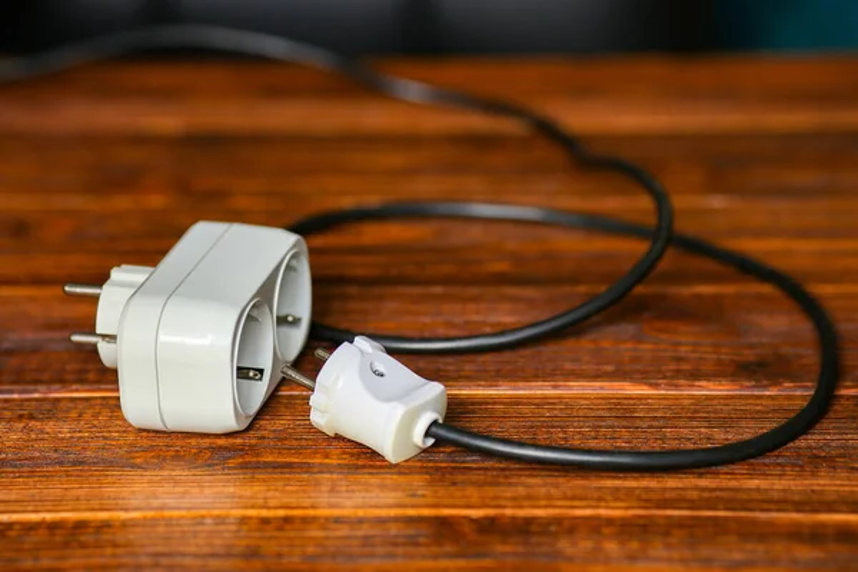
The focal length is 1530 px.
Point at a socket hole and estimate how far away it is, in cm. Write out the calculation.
Position in the image: (253, 356)
Endpoints: (248, 413), (259, 301)
Size in pixels = sqrt((259 - 248)^2 + (413 - 301)^2) = 113 px
Actual size ≈ 3.9 cm
Distance from the camera = focal length * actual size / size in pixels = 1530 * 3.9 / 113 = 52.8 cm
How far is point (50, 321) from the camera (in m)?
0.60
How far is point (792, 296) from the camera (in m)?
0.61
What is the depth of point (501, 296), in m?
0.62
